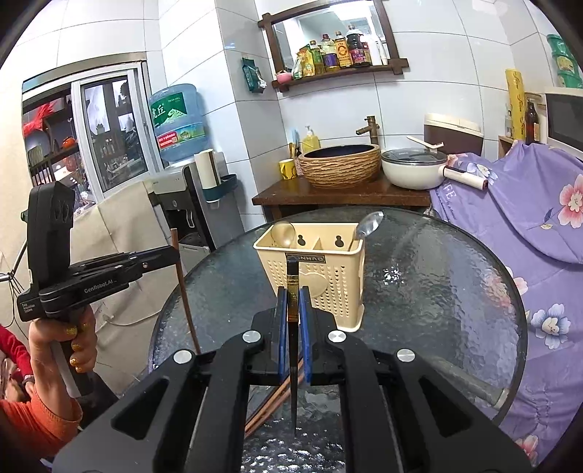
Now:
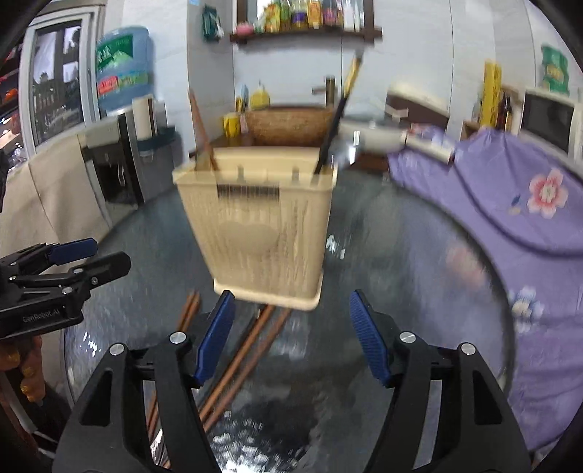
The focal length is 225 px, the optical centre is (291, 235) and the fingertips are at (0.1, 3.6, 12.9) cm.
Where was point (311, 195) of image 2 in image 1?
[347, 257]
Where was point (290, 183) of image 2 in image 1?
[332, 251]
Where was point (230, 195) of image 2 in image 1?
[293, 257]
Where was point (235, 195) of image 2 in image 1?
[297, 257]
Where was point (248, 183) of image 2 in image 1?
[305, 249]
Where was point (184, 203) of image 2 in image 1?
[262, 261]
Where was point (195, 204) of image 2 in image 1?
[269, 262]
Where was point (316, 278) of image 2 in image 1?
[356, 313]
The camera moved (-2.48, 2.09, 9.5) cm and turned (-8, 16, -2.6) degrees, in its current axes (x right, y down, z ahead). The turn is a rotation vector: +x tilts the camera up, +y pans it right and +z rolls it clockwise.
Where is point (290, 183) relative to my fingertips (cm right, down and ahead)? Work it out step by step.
In image 1: (332, 251)
Lens distortion: small
Without the rotation = (332, 251) rotated by (8, -16, 2.6) degrees = (269, 220)
Shift in y = 220 - 183 = 37 px
Pixels from centre = 220 - 235 = -15 px
Depth = (focal length * move down - pixels from centre * move ahead) / shift = (225 * 2.09 - (-15) * 9.5) / 37 = (470.25 - (-142.5)) / 37 = 612.75 / 37 = 16.6 cm
Right of the camera = (x - centre x) * depth / focal length = (290 - 291) * 16.6 / 225 = -0.1 cm
Down from the camera = (y - centre y) * depth / focal length = (183 - 235) * 16.6 / 225 = -3.8 cm
Offset = (right, down, depth) - fingertips = (-0.1, -3.8, 16.6) - (0.1, 3.6, 12.9) = (-0.2, -7.4, 3.7) cm
Between the fingers? no
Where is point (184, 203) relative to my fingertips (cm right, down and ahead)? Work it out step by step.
In image 1: (262, 261)
Lens distortion: too large to triangulate
Estimated depth: about 19.3 cm
Right of the camera: about -10.0 cm
Down from the camera: about -3.0 cm
Offset = (right, down, depth) - fingertips = (-10.0, -3.0, 19.3) - (0.1, 3.6, 12.9) = (-10.1, -6.6, 6.4) cm
Between the fingers? no
